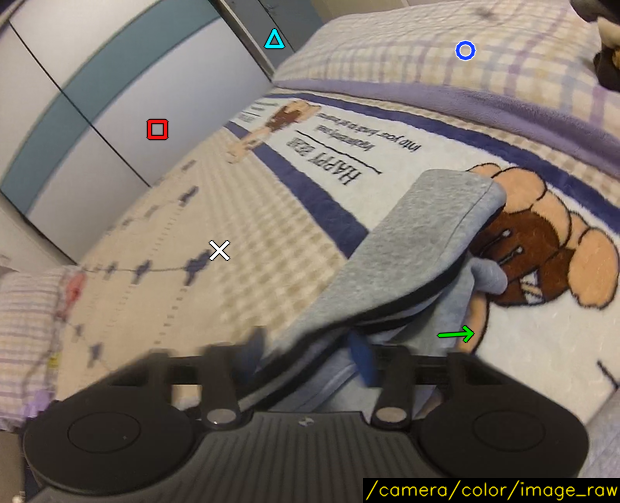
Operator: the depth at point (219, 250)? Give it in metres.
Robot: 0.395 meters
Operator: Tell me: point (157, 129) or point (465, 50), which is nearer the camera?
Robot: Point (465, 50)
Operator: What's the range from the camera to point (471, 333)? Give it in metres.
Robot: 0.158 meters
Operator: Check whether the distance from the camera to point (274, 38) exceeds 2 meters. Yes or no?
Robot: Yes
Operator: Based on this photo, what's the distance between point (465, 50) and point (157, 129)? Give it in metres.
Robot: 1.435 meters
